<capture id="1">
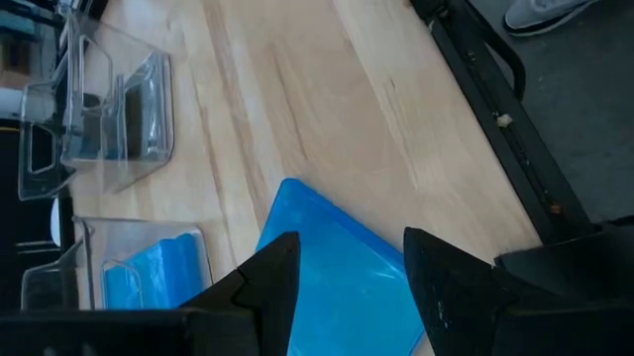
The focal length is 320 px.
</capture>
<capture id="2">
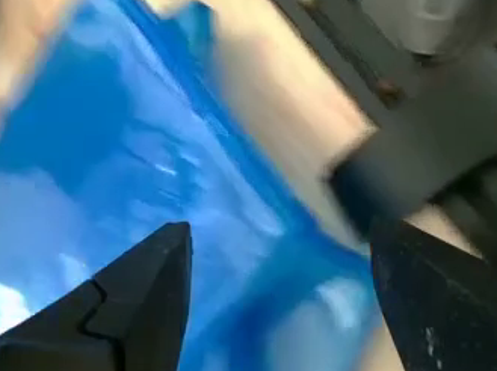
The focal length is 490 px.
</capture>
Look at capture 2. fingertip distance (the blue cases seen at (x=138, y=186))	0.06 m.
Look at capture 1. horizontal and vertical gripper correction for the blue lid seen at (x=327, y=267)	0.01 m left, 0.07 m down.
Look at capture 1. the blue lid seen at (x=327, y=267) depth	0.21 m.
